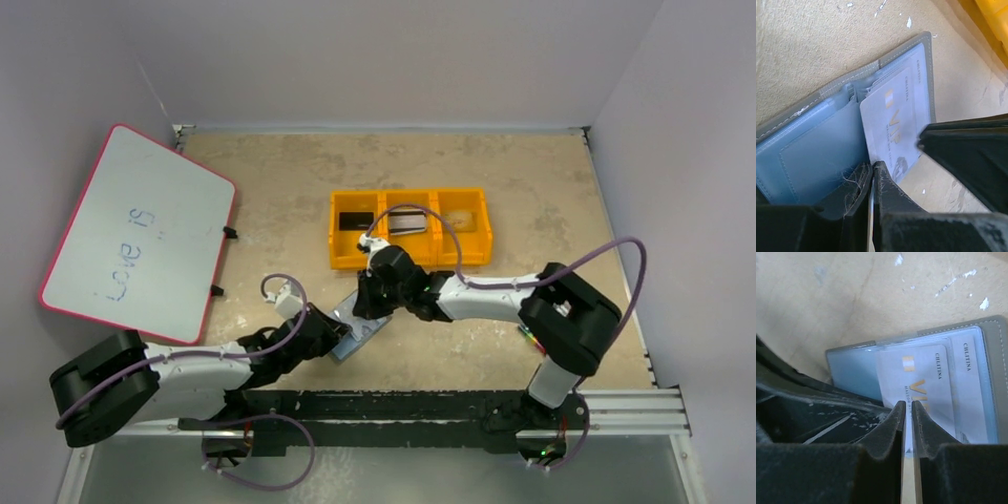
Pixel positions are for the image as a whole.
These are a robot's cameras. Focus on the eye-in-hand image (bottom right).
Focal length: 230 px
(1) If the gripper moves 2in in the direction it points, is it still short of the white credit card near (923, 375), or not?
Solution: No.
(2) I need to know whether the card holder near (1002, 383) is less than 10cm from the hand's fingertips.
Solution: Yes.
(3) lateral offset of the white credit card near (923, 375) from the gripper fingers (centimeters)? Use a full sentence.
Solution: Lining my fingers up with the white credit card near (923, 375) takes a sideways move of 1.0cm right.
